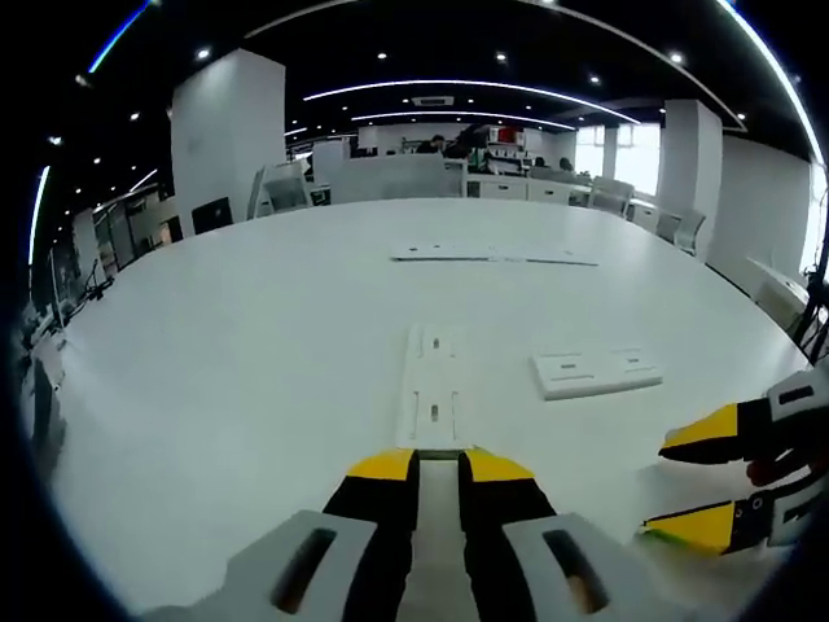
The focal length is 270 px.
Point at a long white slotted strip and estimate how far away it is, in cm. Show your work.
Pixel: (433, 401)
Opposite edges: (403, 385), (466, 390)
Apparent span = √((466 - 403)² + (390 - 385)²) = 63 px
True span ≈ 4.1 cm
Depth = focal length × true span / apparent span = 270 × 4.1 / 63 = 17.6 cm
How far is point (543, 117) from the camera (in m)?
4.925
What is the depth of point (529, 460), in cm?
12.4
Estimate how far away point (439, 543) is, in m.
0.090
